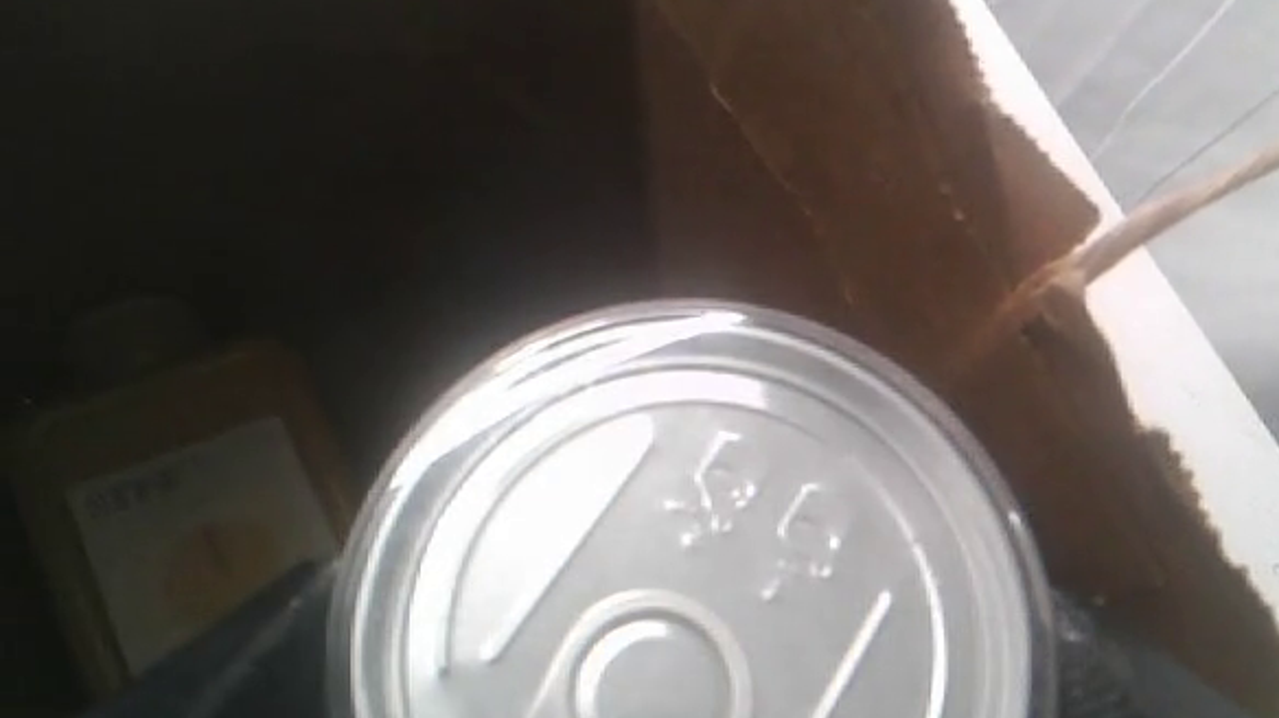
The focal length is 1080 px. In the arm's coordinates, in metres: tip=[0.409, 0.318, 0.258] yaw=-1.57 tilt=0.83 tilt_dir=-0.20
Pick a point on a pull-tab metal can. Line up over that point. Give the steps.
Pull-tab metal can: pixel (690, 635)
Going straight down, the gripper lands at: (693, 654)
Offset right in the picture ≈ -0.009 m
Offset up in the picture ≈ -0.005 m
Picture right, in the arm's axes = (cos(yaw), sin(yaw)) = (cos(-1.57), sin(-1.57)) = (0.001, -1.000)
Picture up, in the arm's axes = (-sin(yaw), cos(yaw)) = (1.000, 0.001)
Move = offset right × picture right + offset up × picture up = -0.009 × (0.001, -1.000) + (-0.005) × (1.000, 0.001) = (-0.005, 0.009) m
Target = tip + move = (0.409, 0.318) + (-0.005, 0.009) = (0.404, 0.327) m
Length of the move = √((-0.005)² + 0.009²) = 0.010 m
Lined up already (within 0.02 m)? 0.010 < 0.02, so yes
